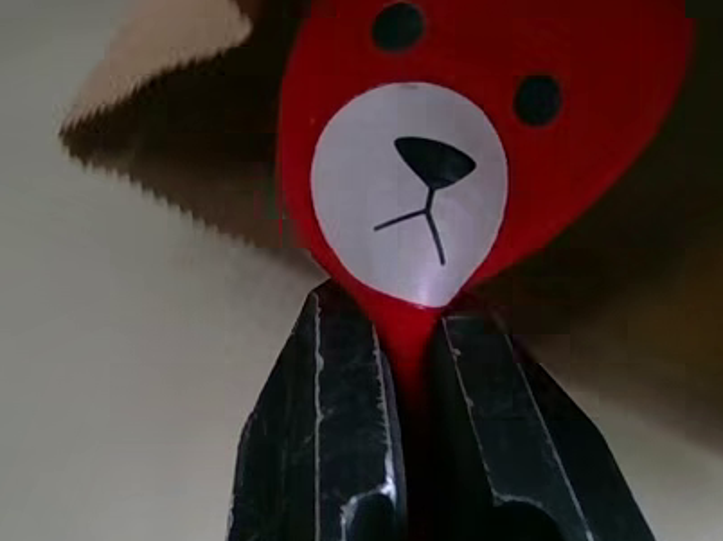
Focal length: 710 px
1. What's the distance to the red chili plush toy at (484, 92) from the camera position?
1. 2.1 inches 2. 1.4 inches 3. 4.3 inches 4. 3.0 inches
4
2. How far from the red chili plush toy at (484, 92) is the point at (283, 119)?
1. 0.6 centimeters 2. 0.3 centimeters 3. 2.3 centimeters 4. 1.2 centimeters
3
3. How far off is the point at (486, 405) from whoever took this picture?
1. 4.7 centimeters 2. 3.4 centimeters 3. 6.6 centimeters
3
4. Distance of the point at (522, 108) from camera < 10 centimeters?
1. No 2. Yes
2
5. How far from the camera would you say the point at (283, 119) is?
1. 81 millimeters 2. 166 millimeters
1
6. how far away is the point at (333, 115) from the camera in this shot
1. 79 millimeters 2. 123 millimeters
1
